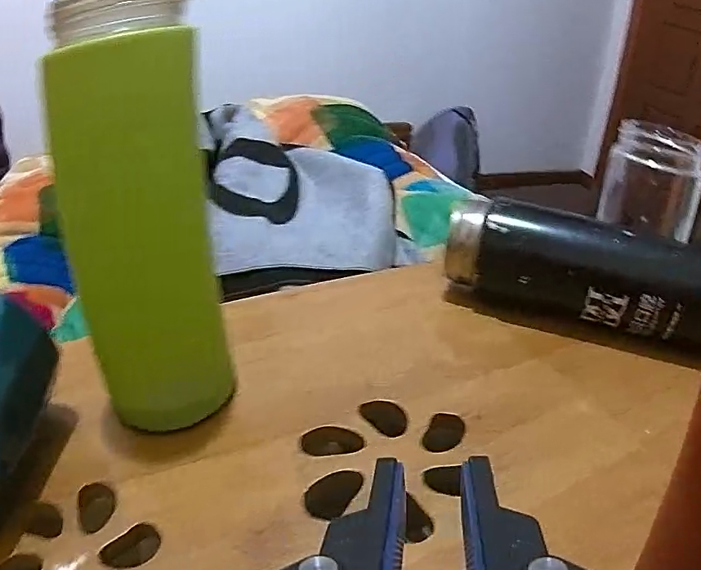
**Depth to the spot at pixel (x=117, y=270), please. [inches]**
7.0 inches.

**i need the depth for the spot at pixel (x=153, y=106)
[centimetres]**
About 15.8 centimetres from the camera.

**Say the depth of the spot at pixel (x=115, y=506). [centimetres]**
It's roughly 17.3 centimetres from the lens.

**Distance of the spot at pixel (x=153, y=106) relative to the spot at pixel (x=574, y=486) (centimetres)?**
About 21.5 centimetres apart.

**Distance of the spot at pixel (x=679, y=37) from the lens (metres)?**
Somewhere near 1.727 metres.

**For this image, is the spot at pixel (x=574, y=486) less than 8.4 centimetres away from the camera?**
No.

